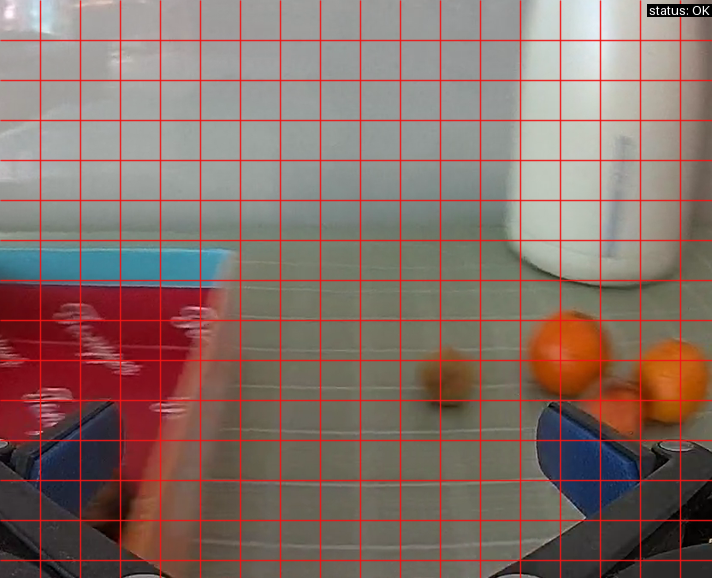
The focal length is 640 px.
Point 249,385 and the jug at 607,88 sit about 267 mm from each other.
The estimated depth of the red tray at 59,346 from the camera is 333 mm.
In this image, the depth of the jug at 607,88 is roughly 352 mm.
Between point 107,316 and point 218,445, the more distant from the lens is point 107,316.
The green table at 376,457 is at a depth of 267 mm.
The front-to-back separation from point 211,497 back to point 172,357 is 85 mm.
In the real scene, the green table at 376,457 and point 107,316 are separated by 166 mm, point to point.
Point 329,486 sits 253 mm from the camera.
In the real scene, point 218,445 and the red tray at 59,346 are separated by 128 mm, point to point.
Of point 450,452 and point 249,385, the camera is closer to point 450,452.
